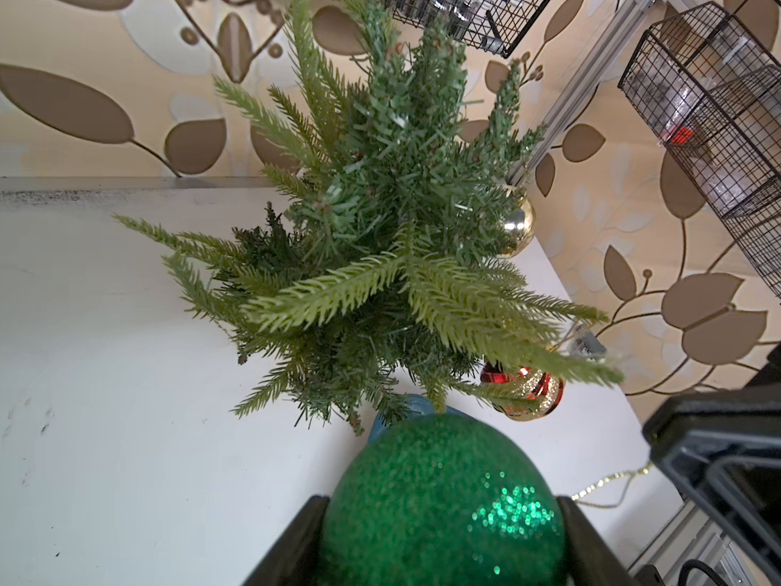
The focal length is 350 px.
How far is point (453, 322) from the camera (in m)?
0.14
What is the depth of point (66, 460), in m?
0.33
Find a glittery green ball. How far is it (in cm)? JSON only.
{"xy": [444, 539], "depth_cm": 6.6}
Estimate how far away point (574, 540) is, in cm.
7.1
